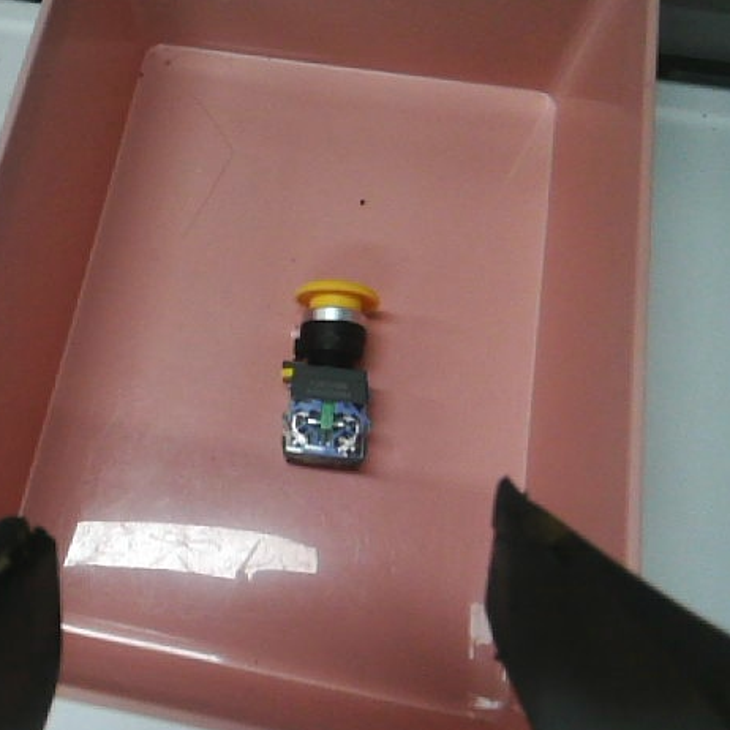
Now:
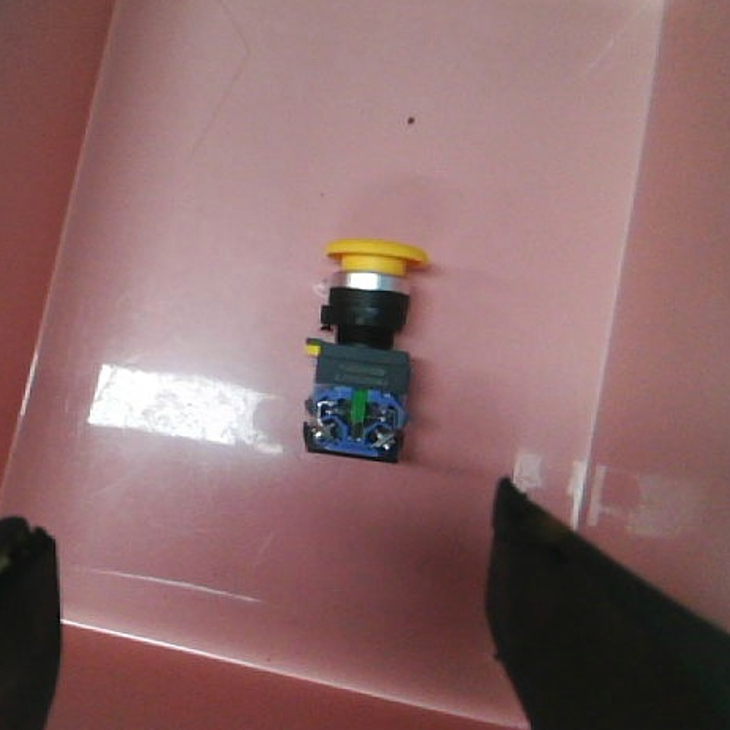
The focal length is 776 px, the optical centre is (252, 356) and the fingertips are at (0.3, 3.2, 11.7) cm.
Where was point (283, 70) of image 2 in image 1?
[259, 167]
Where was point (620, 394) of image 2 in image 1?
[546, 415]
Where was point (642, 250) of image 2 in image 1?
[553, 298]
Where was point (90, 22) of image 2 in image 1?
[107, 135]
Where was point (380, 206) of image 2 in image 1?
[341, 267]
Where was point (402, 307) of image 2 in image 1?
[360, 336]
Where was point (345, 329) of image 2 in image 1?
[314, 355]
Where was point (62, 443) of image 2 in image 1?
[74, 469]
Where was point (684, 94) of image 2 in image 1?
[577, 182]
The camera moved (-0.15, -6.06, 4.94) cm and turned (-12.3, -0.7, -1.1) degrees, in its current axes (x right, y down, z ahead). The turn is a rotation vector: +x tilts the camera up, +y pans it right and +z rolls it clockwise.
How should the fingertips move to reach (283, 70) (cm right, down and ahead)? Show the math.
Match in image 1: (259, 167)
Lens distortion: small
Without the rotation = (259, 167) rotated by (12.3, 0.7, 1.1) degrees = (275, -22)
Shift in y = -22 − 70 = -92 px
Pixels from centre = -22 − 356 = -378 px
Depth = (focal length × move down − pixels from centre × move ahead) / shift = (776 × (-6.06) − (-378) × 4.94) / (-92) = (-4702.56 − (-1867.32)) / (-92) = -2835.24 / (-92) = 30.8 cm
Right of the camera = (x − centre x) × depth / focal length = (283 − 252) × 30.8 / 776 = 1.2 cm
Down from the camera = (y − centre y) × depth / focal length = (70 − 356) × 30.8 / 776 = -11.4 cm
From the fingertips = (right, down, depth) − fingertips = (1.2, -11.4, 30.8) − (0.3, 3.2, 11.7) = (0.9, -14.6, 19.1) cm
Between the fingers? no
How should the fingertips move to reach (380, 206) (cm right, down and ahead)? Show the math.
Match in image 1: (341, 267)
Lens distortion: small
Without the rotation = (341, 267) rotated by (12.3, 0.7, 1.1) degrees = (359, 93)
Shift in y = 93 − 206 = -113 px
Pixels from centre = 93 − 356 = -263 px
Depth = (focal length × move down − pixels from centre × move ahead) / shift = (776 × (-6.06) − (-263) × 4.94) / (-113) = (-4702.56 − (-1299.22)) / (-113) = -3403.34 / (-113) = 30.1 cm
Right of the camera = (x − centre x) × depth / focal length = (380 − 252) × 30.1 / 776 = 5.0 cm
Down from the camera = (y − centre y) × depth / focal length = (206 − 356) × 30.1 / 776 = -5.8 cm
From the fingertips = (right, down, depth) − fingertips = (5.0, -5.8, 30.1) − (0.3, 3.2, 11.7) = (4.7, -9.0, 18.4) cm
Between the fingers? no
